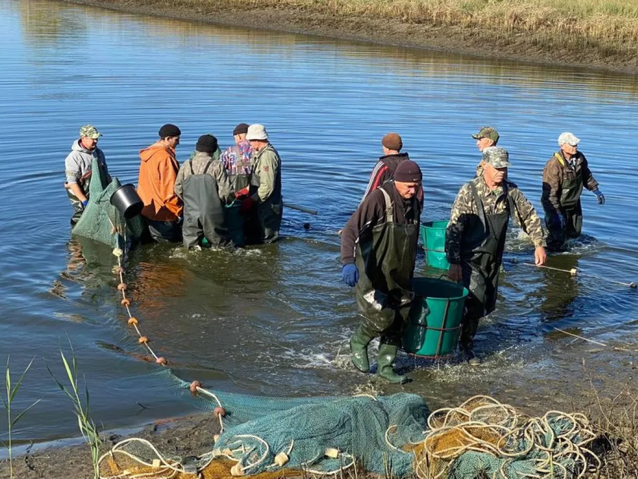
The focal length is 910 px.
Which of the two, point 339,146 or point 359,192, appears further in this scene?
point 339,146

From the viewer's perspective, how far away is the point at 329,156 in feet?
59.6

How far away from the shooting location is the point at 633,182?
55.7ft

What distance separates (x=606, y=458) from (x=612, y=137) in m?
15.7

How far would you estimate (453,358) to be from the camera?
8.96m

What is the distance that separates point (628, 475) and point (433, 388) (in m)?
2.57

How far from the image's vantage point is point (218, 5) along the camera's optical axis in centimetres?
4677

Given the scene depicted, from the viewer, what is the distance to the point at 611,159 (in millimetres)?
18787

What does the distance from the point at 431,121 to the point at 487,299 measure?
13973 millimetres

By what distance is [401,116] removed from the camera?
2271 cm

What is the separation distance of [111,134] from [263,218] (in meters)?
8.01

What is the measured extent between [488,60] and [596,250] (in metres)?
23.6

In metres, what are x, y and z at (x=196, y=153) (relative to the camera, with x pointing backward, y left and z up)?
(-12.12, 1.62, 1.14)

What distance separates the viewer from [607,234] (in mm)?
13820

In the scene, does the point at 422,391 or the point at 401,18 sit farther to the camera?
the point at 401,18

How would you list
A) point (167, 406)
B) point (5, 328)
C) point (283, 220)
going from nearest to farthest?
1. point (167, 406)
2. point (5, 328)
3. point (283, 220)

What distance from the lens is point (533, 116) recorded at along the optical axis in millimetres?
23267

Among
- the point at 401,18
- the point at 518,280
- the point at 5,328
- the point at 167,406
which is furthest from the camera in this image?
the point at 401,18

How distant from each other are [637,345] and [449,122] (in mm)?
13149

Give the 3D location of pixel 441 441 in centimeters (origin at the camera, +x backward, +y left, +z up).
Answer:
(-632, -84, -139)

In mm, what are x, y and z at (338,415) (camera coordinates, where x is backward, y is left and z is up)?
(-6415, -133, -1230)

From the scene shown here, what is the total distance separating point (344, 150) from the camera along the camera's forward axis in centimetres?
1872
